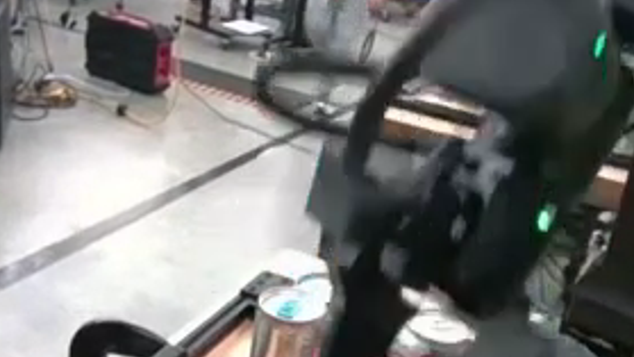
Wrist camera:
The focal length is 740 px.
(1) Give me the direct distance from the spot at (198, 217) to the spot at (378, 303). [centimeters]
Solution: around 294.5 cm
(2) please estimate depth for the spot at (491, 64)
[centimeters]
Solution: around 25.7 cm
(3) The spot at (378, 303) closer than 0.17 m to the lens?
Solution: nope
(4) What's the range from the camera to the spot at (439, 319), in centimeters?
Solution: around 61.1 cm
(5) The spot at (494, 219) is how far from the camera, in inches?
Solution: around 12.1 in
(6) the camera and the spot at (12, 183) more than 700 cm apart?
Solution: nope
